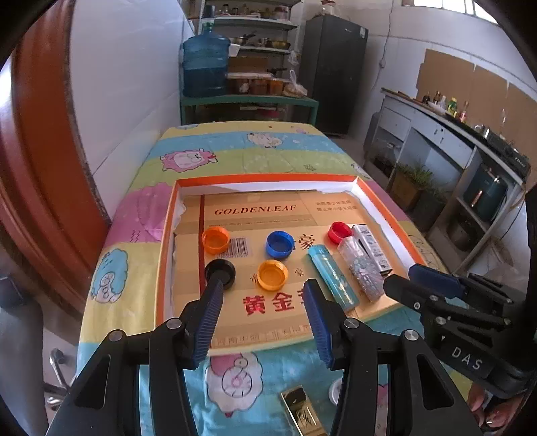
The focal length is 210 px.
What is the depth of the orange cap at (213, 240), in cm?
23.2
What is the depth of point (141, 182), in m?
0.32
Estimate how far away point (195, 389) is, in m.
0.12
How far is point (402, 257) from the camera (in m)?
0.24
